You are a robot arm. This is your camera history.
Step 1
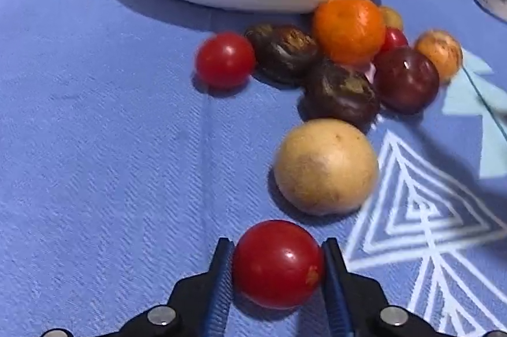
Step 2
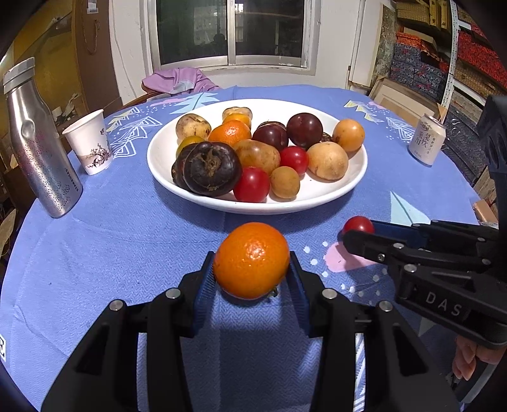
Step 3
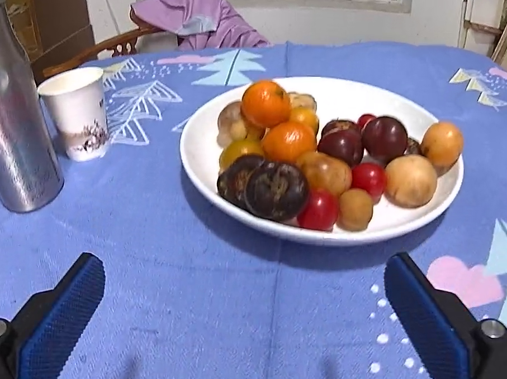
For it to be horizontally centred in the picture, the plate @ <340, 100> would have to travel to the left.
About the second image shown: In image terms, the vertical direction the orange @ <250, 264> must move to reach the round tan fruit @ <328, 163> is up.
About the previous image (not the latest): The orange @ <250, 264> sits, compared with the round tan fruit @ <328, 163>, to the left in the photo.
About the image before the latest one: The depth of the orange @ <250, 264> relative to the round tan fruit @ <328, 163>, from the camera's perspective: closer.
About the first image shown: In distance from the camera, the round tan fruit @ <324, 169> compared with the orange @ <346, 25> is closer.
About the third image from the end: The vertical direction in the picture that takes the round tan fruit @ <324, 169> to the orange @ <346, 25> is up.
